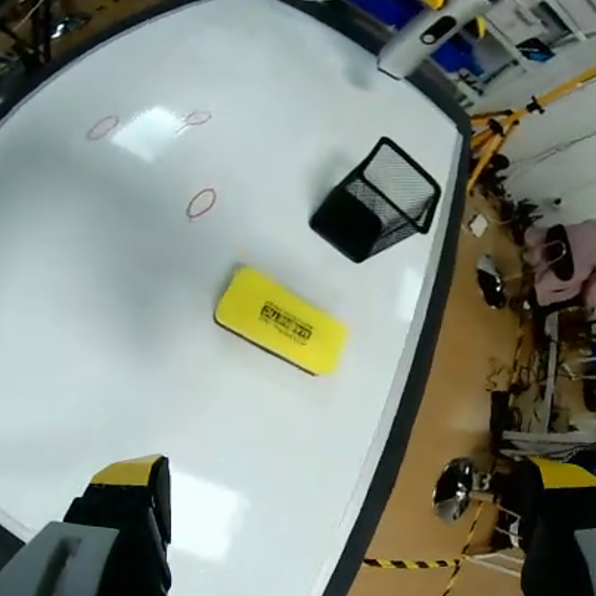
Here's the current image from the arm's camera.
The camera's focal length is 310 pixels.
Would you say the eraser is wider than 3cm? Return a boolean.
True

Straight-line distance, the pen holder @ (378,198) to the eraser @ (282,319)?
Approximately 12.3cm

camera to the pen holder distance pls
Approximately 23.1cm

